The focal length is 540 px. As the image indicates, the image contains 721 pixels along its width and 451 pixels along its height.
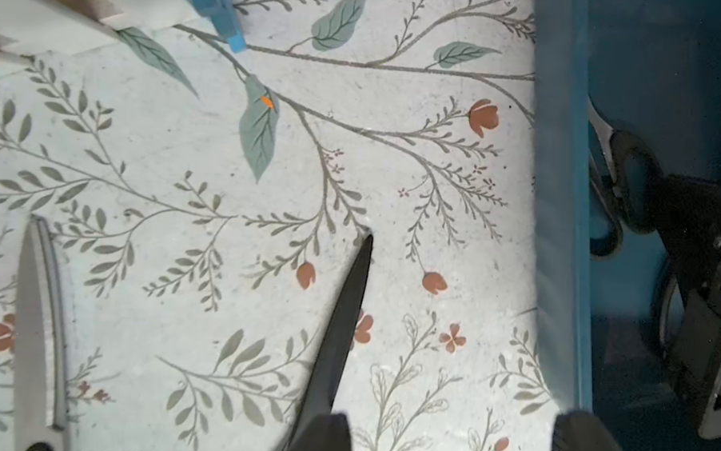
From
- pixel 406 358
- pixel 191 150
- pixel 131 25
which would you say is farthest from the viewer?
pixel 406 358

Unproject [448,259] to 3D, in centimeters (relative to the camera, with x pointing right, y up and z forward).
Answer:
(4.2, -1.4, 25.1)

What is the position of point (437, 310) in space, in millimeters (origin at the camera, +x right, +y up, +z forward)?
(37, -36, 254)

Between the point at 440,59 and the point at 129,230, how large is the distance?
0.469 ft

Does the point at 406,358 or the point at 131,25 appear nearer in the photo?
the point at 131,25

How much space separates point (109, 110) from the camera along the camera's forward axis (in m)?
0.231

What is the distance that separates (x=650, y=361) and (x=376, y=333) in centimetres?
14.3

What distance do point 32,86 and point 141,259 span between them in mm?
73

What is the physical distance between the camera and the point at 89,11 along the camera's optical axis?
0.604ft

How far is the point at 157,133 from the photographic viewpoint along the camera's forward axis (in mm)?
233

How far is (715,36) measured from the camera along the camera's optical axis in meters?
0.240

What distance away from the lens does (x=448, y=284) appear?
0.829ft

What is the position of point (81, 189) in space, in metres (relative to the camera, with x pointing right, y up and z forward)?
(-0.104, 0.016, 0.235)

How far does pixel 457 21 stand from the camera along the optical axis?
0.233 metres

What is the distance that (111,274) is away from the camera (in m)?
0.241

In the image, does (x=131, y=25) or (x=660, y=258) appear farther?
(x=660, y=258)

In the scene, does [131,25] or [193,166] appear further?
[193,166]

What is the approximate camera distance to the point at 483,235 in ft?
0.821

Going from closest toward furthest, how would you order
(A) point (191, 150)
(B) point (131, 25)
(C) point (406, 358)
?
(B) point (131, 25)
(A) point (191, 150)
(C) point (406, 358)

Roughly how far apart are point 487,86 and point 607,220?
8.8 cm

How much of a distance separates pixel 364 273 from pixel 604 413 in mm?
141

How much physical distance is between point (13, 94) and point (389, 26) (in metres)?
0.144

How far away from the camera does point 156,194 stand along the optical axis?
9.35 inches
